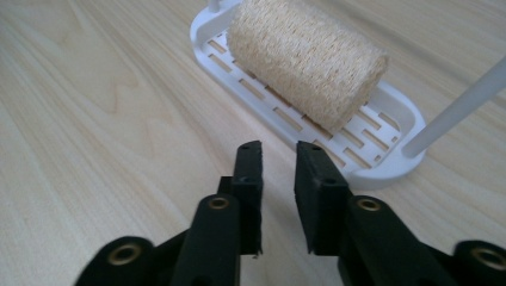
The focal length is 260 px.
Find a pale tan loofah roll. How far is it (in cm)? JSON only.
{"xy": [316, 61], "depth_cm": 12.8}
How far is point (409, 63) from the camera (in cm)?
18.4
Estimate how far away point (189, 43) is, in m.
0.190
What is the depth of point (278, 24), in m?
0.132
